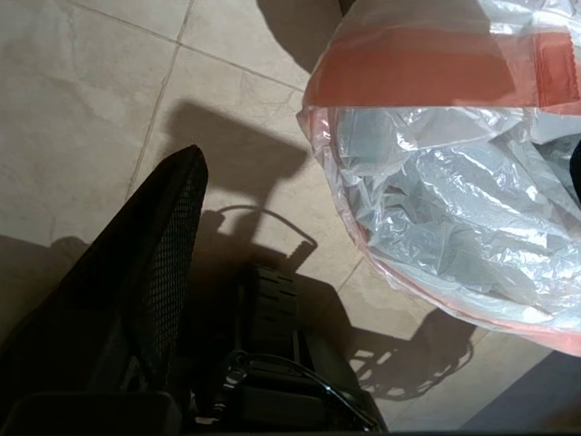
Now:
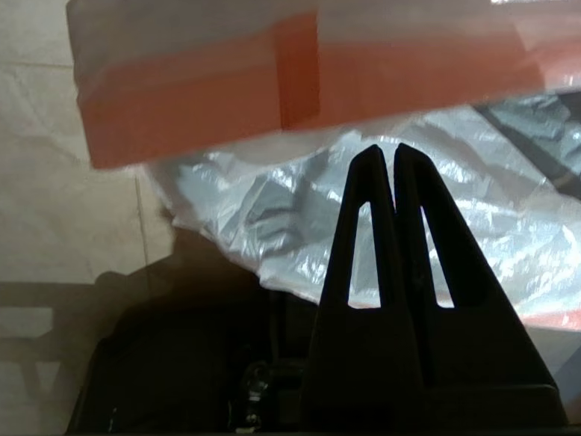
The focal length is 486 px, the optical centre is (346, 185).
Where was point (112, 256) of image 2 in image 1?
[81, 222]
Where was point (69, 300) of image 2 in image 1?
[11, 258]
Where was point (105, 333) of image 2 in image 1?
[35, 305]
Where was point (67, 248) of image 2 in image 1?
[38, 202]
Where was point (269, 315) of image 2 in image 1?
[234, 313]
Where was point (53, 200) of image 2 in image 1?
[48, 149]
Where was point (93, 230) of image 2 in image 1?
[75, 190]
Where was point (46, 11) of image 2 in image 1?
out of view
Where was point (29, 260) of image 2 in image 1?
out of view
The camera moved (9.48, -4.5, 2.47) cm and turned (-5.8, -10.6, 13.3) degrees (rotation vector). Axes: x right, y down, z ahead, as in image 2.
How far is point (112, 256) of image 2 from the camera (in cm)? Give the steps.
Match in image 1: (81, 222)
Lens distortion: small
Without the rotation = (81, 222) rotated by (5.8, 10.6, -13.3) degrees = (197, 217)
Parallax in x = 197 - 112 = 85 px
Pixels from centre = 197 - 346 = -149 px
Depth = (focal length · move right - pixels from centre · move ahead) / parallax = (486 · 9.48 - (-149) · 2.47) / 85 = (4607.28 - (-368.03)) / 85 = 4975.31 / 85 = 58.5 cm
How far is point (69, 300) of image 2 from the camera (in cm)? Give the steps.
Match in image 1: (11, 258)
Lens distortion: small
Without the rotation = (11, 258) rotated by (5.8, 10.6, -13.3) degrees = (150, 261)
Parallax in x = 150 - 69 = 81 px
Pixels from centre = 150 - 346 = -196 px
Depth = (focal length · move right - pixels from centre · move ahead) / parallax = (486 · 9.48 - (-196) · 2.47) / 81 = (4607.28 - (-484.12)) / 81 = 5091.4 / 81 = 62.9 cm
